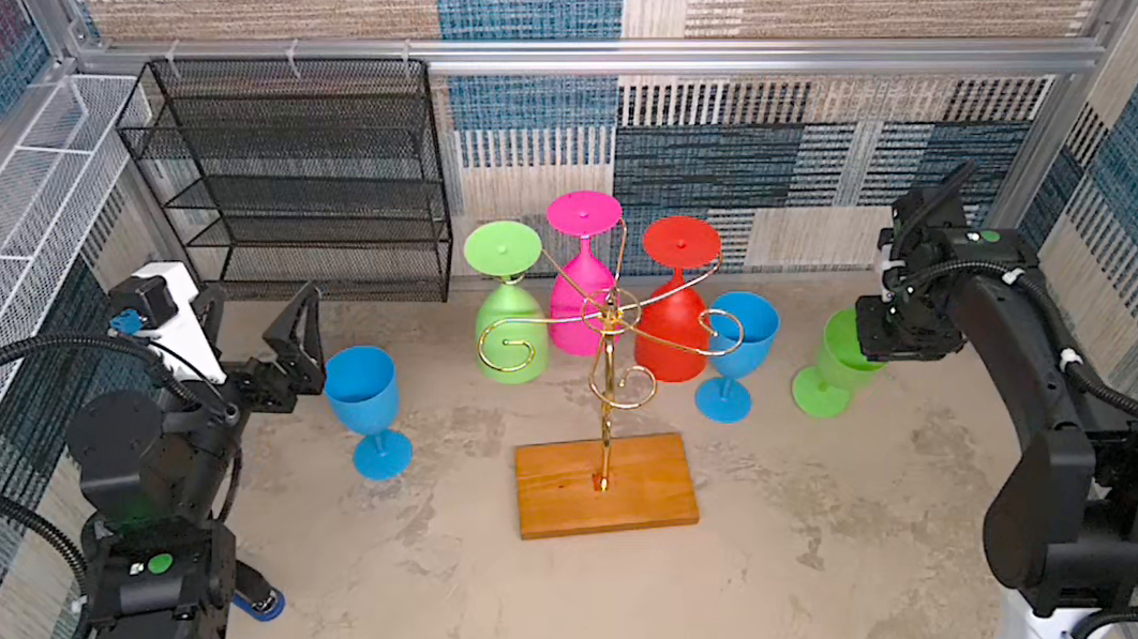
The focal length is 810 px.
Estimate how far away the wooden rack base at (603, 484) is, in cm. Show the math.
Edges: (514, 493), (692, 475)
True span ~ 22.0 cm
Span in the image = sqrt((692 - 514)**2 + (493 - 475)**2) = 179 px
Depth = focal length * true span / span in the image = 810 * 22.0 / 179 = 99.6 cm
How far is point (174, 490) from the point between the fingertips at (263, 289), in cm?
20.1
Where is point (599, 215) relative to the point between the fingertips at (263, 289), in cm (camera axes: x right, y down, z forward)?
28.9, -8.6, 13.3
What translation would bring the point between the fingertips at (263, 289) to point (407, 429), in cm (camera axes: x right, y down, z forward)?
5.1, 15.1, 38.5
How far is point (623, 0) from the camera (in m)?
0.93
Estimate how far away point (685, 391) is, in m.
1.09
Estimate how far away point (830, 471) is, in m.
1.02
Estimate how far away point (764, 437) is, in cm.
104.2
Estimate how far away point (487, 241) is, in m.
0.80
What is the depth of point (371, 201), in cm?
114.8
